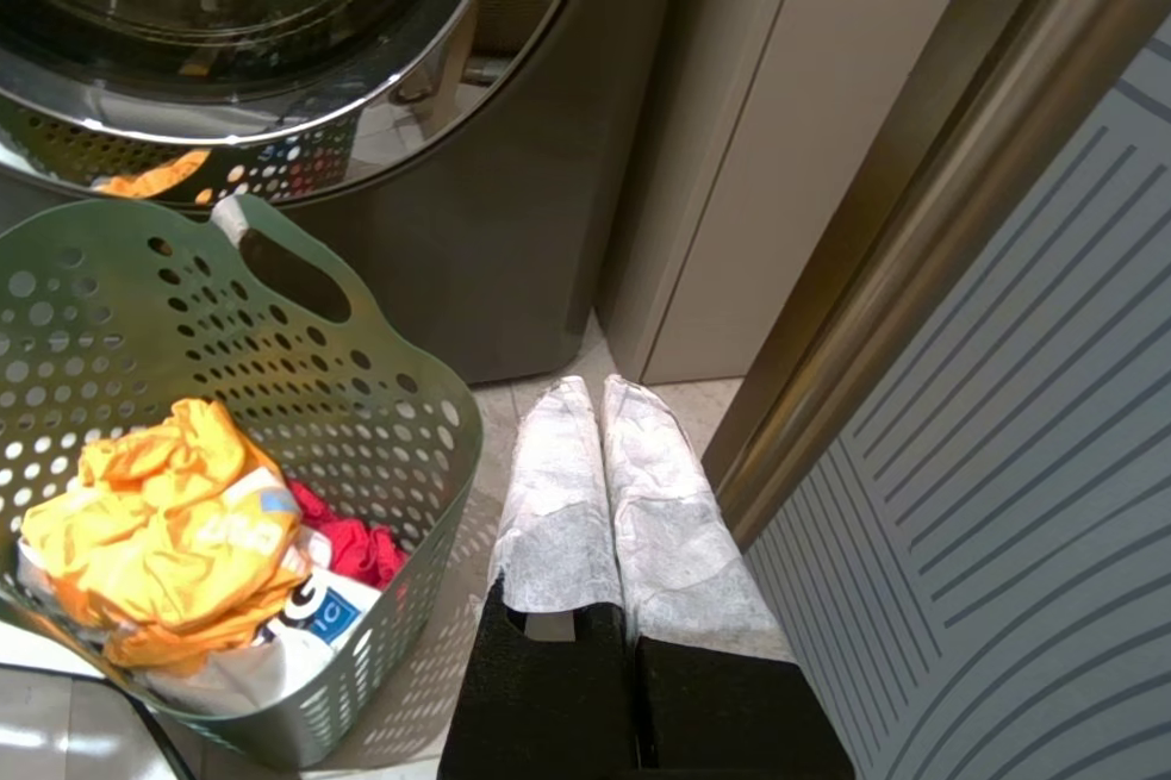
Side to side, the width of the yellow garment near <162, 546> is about 200 mm.
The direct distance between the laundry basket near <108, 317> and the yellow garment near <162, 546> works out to 197 mm.
